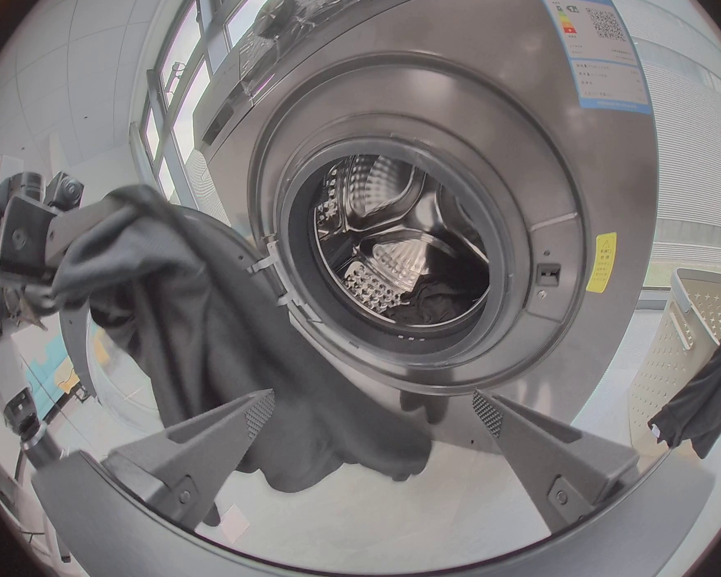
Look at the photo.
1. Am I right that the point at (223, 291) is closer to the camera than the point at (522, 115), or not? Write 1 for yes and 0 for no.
0
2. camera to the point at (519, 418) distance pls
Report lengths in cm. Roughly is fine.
6 centimeters
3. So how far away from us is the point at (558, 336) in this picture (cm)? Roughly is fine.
17 centimeters
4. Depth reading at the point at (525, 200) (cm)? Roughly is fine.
14 centimeters
